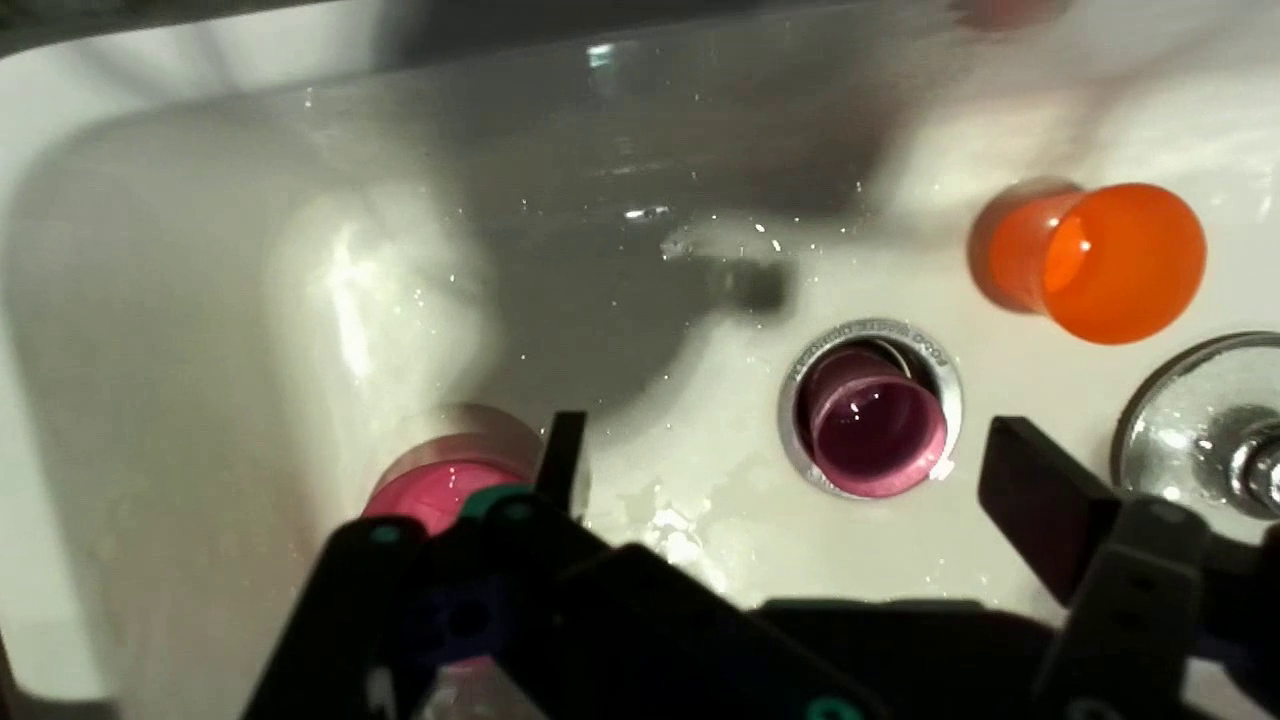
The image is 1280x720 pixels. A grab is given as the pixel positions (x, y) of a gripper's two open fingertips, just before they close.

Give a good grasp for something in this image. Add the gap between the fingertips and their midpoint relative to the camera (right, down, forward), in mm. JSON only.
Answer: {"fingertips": [[1062, 345], [1100, 173]], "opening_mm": 90, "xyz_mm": [228, -52, 383]}

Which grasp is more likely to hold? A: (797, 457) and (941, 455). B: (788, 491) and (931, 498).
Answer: A

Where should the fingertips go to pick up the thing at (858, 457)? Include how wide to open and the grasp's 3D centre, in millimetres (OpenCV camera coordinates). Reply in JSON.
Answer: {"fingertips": [[816, 482], [920, 374]], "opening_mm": 90, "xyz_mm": [135, 41, 444]}

